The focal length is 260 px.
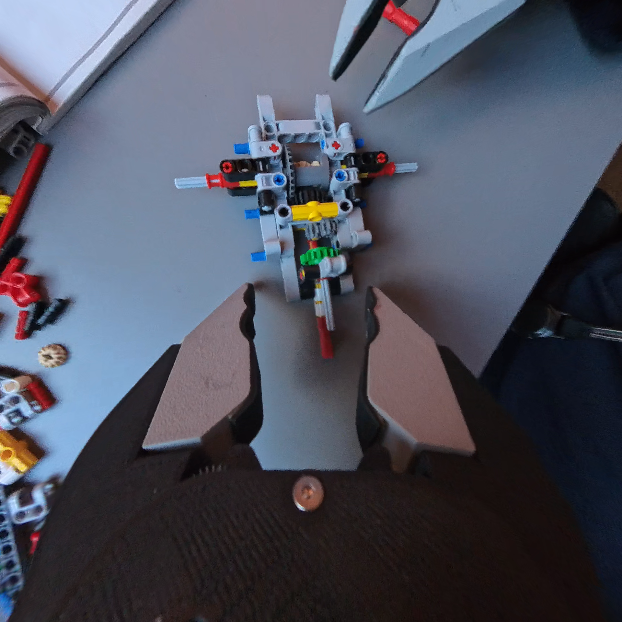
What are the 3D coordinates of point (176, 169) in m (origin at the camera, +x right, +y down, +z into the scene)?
(-0.078, -0.082, 0.151)

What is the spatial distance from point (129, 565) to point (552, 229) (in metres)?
0.26

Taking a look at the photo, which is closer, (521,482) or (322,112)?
(521,482)

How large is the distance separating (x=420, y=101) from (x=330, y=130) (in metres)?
0.07

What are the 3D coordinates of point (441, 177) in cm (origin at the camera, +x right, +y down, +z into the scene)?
(8.5, -8.6, 16.9)

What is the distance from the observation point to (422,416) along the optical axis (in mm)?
68

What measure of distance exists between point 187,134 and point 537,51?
23.8 centimetres

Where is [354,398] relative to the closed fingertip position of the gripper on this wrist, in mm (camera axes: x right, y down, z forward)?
(28, 69, 10)

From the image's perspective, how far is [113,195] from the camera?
0.482 ft

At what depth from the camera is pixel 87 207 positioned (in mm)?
145

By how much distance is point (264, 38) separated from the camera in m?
0.16

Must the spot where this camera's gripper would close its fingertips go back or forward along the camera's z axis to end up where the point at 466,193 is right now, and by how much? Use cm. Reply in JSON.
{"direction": "forward", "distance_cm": 1.9}

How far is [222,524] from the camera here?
46 millimetres

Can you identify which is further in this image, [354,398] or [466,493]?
[354,398]

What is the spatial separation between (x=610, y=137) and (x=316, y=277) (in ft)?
0.78

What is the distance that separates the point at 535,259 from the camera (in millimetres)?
176

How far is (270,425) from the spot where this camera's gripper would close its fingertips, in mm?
87

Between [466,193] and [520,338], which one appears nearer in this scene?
[466,193]

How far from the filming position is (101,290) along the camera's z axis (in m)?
0.15

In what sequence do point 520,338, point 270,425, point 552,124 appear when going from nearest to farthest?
point 270,425 < point 552,124 < point 520,338

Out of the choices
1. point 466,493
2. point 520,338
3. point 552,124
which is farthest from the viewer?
point 520,338

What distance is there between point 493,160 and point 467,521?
209 millimetres

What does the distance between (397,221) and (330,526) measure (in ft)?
0.53

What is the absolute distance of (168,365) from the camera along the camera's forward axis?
0.08 meters

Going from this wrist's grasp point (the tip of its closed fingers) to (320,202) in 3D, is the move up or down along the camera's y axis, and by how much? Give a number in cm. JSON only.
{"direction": "up", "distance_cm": 4.2}

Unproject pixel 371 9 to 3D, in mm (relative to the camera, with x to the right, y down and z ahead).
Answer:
(25, -124, 107)

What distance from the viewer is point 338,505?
4.8cm
